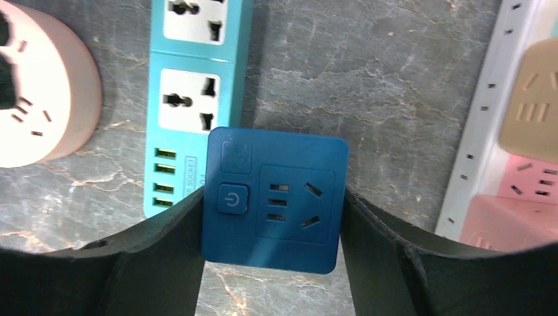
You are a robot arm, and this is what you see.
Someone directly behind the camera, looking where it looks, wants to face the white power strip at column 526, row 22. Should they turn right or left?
Right

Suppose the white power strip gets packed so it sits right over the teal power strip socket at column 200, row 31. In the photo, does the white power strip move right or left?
Left

